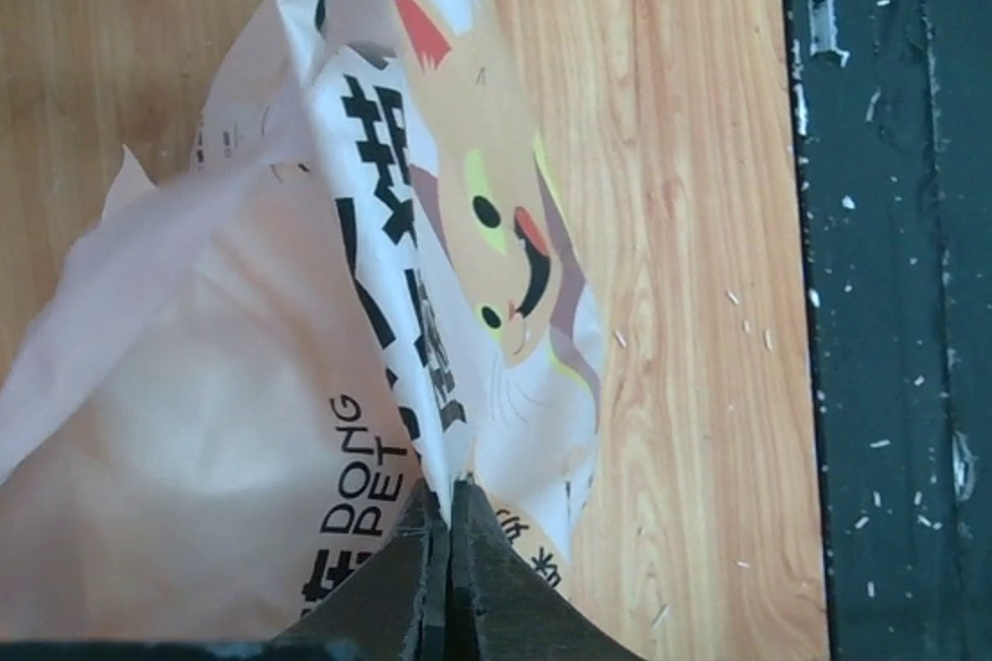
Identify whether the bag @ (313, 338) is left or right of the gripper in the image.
Looks like left.
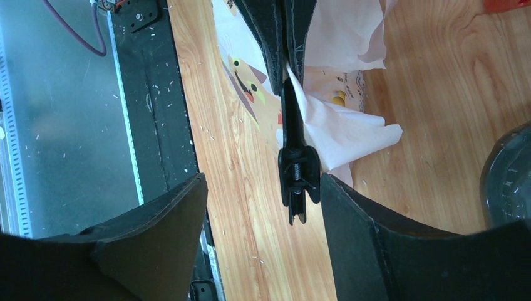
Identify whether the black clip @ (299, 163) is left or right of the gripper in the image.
Looks like right.
